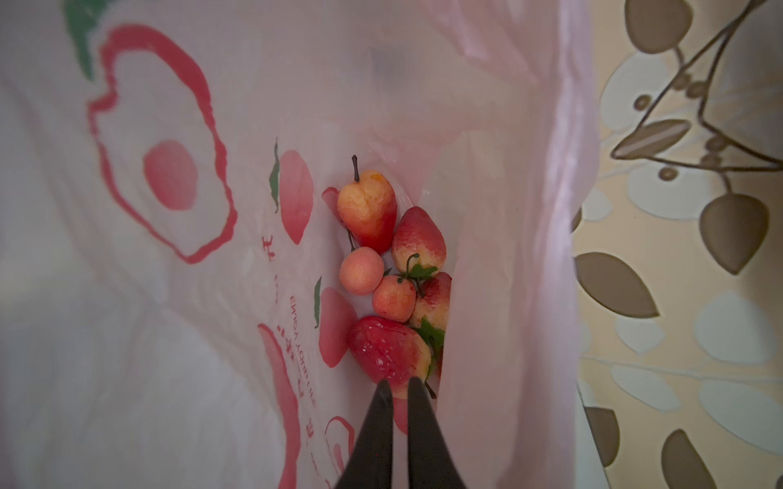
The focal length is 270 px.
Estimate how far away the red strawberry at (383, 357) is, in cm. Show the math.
Actual size ~ 5.3 cm
Endpoints: (366, 373), (414, 330)
Apparent size = sqrt((414 - 366)**2 + (373 - 330)**2) = 64 px
Distance from the camera = focal length * actual size / apparent size = 270 * 5.3 / 64 = 22.4 cm
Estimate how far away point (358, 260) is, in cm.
24.6
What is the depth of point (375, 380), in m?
0.24
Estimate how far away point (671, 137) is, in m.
0.33
